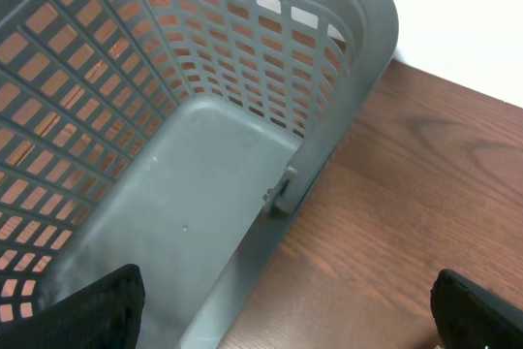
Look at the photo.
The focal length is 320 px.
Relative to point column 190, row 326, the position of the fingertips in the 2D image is higher.
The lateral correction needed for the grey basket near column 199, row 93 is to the left.
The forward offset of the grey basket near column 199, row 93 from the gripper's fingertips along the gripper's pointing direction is 39 cm.
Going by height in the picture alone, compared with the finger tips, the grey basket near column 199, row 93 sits higher.
